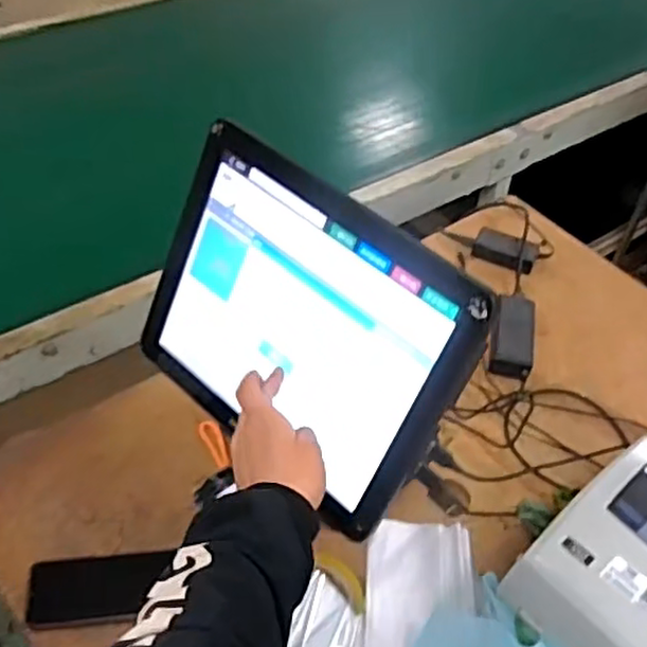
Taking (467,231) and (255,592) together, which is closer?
(255,592)

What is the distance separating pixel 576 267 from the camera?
1.13m

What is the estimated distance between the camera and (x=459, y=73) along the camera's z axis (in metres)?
2.42

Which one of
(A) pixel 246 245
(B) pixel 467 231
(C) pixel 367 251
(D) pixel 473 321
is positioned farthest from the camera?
(B) pixel 467 231

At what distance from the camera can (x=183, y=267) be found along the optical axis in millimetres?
798

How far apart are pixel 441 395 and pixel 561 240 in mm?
624

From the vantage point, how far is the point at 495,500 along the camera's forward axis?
2.812 ft

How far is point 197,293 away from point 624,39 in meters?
1.95

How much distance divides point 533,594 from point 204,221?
1.611 ft

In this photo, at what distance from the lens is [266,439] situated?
597mm

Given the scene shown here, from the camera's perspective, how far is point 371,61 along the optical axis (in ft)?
7.55

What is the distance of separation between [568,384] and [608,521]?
1.169 feet

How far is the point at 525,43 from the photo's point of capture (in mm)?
2375

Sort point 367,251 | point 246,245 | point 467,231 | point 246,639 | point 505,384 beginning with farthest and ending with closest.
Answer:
point 467,231 → point 505,384 → point 246,245 → point 367,251 → point 246,639

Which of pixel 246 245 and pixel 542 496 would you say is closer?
pixel 246 245

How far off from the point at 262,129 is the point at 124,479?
1497mm

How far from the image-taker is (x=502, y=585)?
0.71 metres

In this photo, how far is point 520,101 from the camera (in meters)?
2.45

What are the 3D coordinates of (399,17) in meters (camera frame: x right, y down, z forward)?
(0.231, -0.877, 2.287)

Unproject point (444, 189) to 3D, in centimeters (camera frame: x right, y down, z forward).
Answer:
(21.6, -23.0, 133.6)

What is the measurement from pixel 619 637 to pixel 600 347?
508 millimetres

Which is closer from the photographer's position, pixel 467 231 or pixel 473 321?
pixel 473 321

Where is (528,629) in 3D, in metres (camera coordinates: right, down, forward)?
(0.202, 0.301, 0.686)
